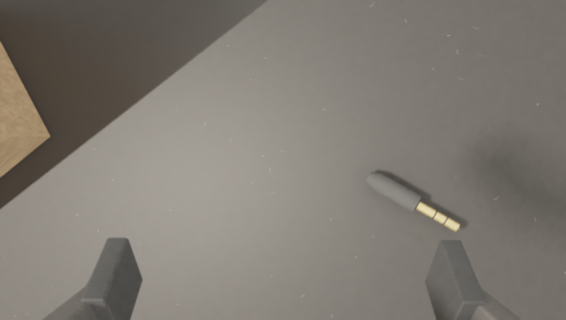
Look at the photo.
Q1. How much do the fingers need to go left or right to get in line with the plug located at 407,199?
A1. right: 8.1 cm

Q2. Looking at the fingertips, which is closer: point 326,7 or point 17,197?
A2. point 326,7

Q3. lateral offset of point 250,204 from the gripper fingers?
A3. left: 2.6 cm

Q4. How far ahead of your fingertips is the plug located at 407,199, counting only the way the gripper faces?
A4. about 11.1 cm

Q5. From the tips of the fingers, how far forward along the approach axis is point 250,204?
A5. about 14.2 cm

